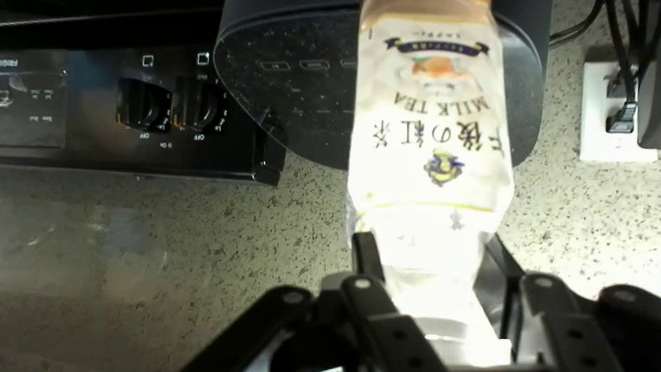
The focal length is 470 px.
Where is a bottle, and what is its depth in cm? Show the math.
Location: (430, 153)
Opposite edges: (349, 176), (512, 176)
Size in pixels = 512 - 349 = 163 px
Actual size ~ 5.8 cm
Depth = focal length * actual size / size in pixels = 470 * 5.8 / 163 = 16.7 cm
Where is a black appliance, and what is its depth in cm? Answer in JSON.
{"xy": [287, 36], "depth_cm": 31.7}
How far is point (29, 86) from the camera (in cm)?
58.8
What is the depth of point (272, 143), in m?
0.50
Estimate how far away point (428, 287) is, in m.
0.15
